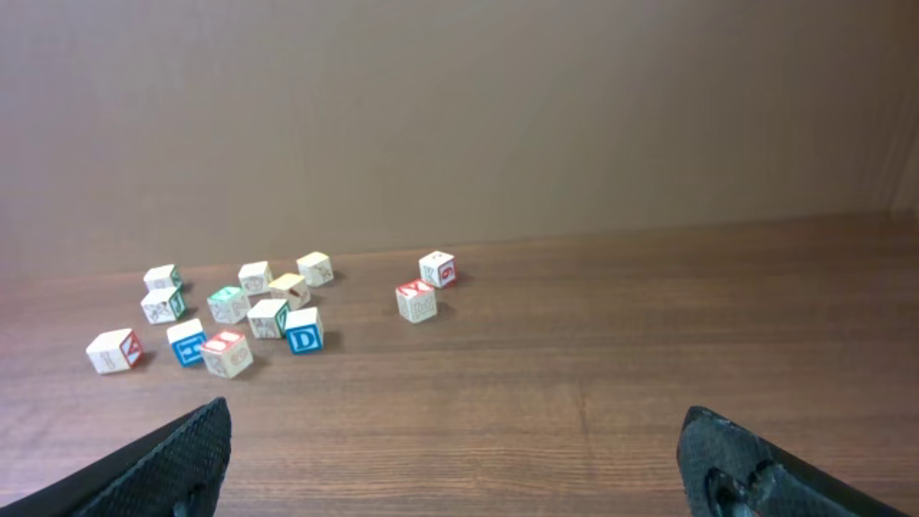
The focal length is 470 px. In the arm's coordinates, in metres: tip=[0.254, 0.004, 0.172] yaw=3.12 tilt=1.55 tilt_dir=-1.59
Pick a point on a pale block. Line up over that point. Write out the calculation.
Pale block: pixel (417, 296)
Where the gripper would land: below the image
Error right in the image ~ -0.055 m
Error up in the image ~ 0.332 m
Image right, in the arm's axes = (cos(yaw), sin(yaw)) = (cos(3.12), sin(3.12)) = (-1.000, 0.022)
Image up, in the arm's axes = (-sin(yaw), cos(yaw)) = (-0.022, -1.000)
Move = error right * image right + error up * image up = -0.055 * (-1.000, 0.022) + 0.332 * (-0.022, -1.000) = (0.048, -0.333) m
Goal = tip + move = (0.254, 0.004) + (0.048, -0.333) = (0.302, -0.329) m
Distance to move = sqrt(0.048**2 + (-0.333)**2) = 0.336 m
Lined up already (within 0.02 m)? 0.336 >= 0.02, so no
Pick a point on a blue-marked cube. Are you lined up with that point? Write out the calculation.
Blue-marked cube: pixel (305, 323)
Where the gripper would land: below the image
Error right in the image ~ -0.158 m
Error up in the image ~ 0.296 m
Image right, in the arm's axes = (cos(yaw), sin(yaw)) = (cos(3.12), sin(3.12)) = (-1.000, 0.022)
Image up, in the arm's axes = (-sin(yaw), cos(yaw)) = (-0.022, -1.000)
Move = error right * image right + error up * image up = -0.158 * (-1.000, 0.022) + 0.296 * (-0.022, -1.000) = (0.151, -0.299) m
Goal = tip + move = (0.254, 0.004) + (0.151, -0.299) = (0.405, -0.295) m
Distance to move = sqrt(0.151**2 + (-0.299)**2) = 0.335 m
Lined up (within 0.02 m)? 0.335 >= 0.02, so no
